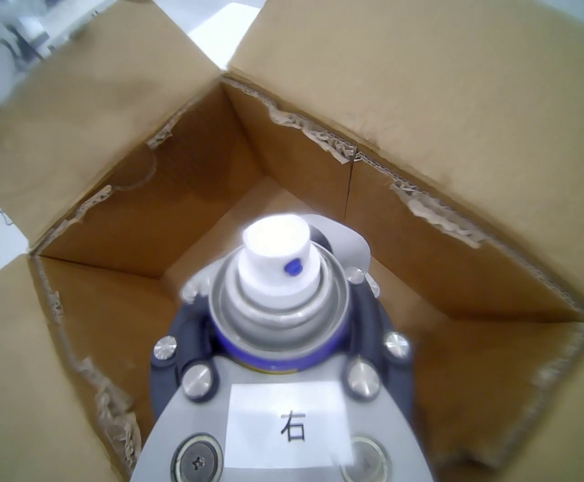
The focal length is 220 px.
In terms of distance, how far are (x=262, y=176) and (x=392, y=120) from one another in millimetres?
224

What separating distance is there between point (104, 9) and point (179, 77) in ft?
0.328

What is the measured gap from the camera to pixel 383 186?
141mm

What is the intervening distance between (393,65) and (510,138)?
0.076 m

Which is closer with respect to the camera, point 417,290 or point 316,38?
point 316,38

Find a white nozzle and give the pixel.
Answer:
(278, 261)

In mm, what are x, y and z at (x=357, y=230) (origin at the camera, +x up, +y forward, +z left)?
(3, 237, -76)

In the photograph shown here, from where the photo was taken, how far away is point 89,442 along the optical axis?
10.9 cm

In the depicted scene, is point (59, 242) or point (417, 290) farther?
point (417, 290)

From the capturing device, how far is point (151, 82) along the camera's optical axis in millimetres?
182

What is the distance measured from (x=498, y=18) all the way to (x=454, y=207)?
10.9 cm

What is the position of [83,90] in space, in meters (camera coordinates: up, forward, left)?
(0.124, 0.174, 0.174)

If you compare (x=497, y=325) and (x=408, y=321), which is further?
(x=408, y=321)

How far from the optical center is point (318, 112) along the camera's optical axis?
0.479 feet

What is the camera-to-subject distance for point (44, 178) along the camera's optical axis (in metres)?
0.172

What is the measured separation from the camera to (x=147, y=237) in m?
0.249

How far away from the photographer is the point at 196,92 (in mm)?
189

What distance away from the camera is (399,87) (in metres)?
0.124

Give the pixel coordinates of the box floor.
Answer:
(254, 215)
